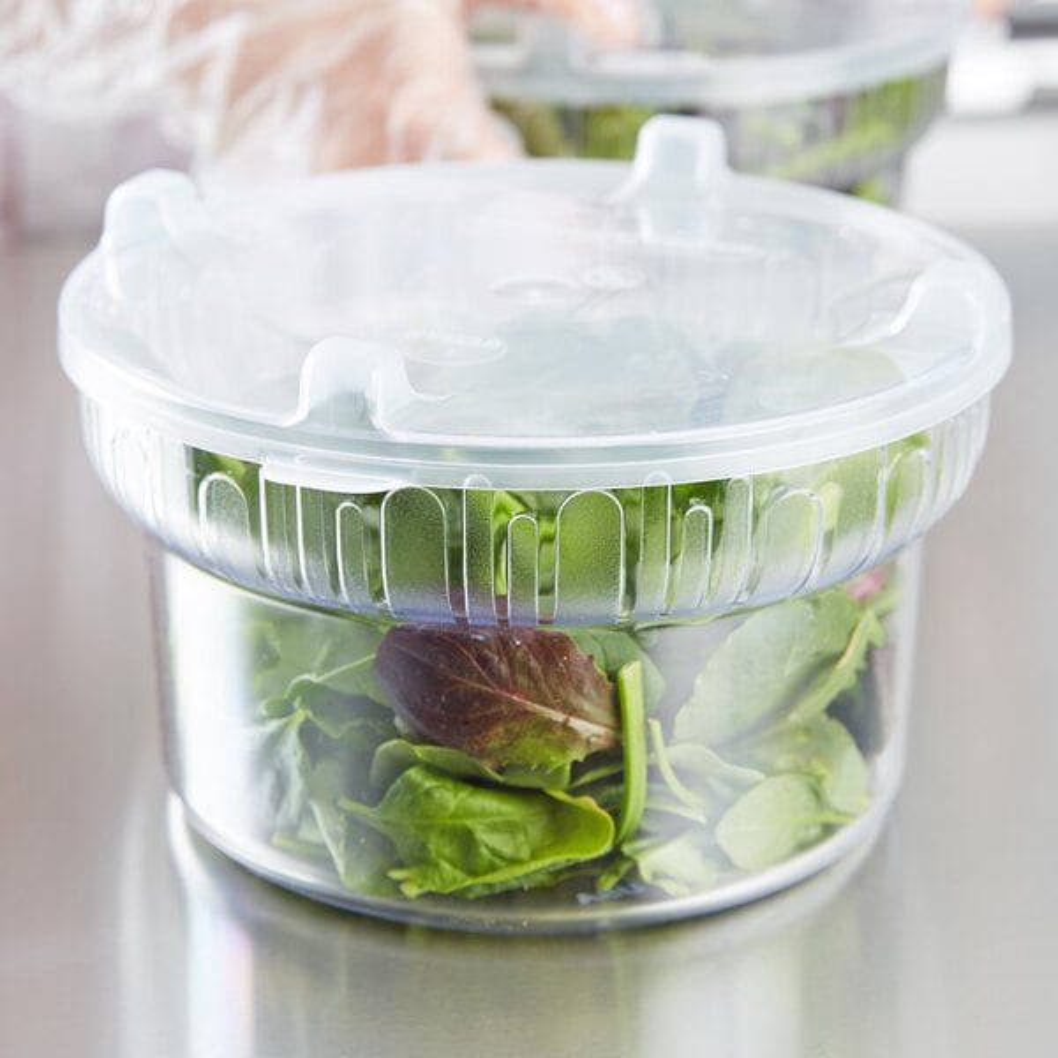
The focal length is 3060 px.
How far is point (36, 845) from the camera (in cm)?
62.3
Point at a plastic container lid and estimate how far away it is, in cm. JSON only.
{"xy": [533, 321], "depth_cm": 60.5}
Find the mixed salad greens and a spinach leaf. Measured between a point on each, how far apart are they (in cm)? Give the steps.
Mixed salad greens: pixel (559, 716), depth: about 54.6 cm
Spinach leaf: pixel (480, 833), depth: about 55.4 cm
Difference across the image: about 2.6 cm
Depth difference = 55.4 - 54.6 = 0.8 cm
Total distance = sqrt(difference across the image^2 + depth difference^2) = sqrt(2.6^2 + 0.8^2) = 2.7 cm
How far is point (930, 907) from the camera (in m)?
0.603
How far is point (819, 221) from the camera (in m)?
0.659
